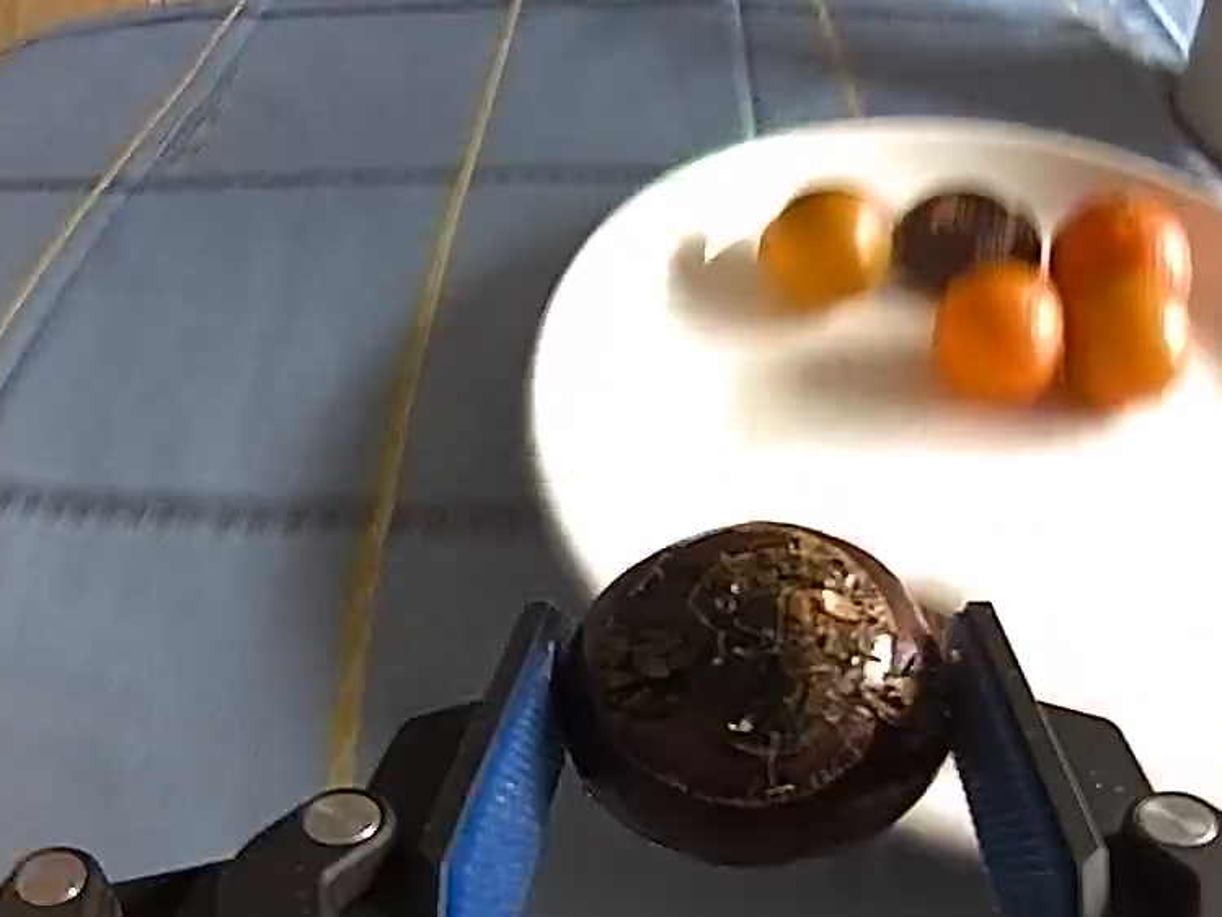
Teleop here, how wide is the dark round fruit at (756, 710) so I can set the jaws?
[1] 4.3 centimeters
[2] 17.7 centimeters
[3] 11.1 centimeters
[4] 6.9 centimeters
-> 1
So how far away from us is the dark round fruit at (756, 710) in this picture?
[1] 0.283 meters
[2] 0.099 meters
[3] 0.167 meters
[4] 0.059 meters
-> 2
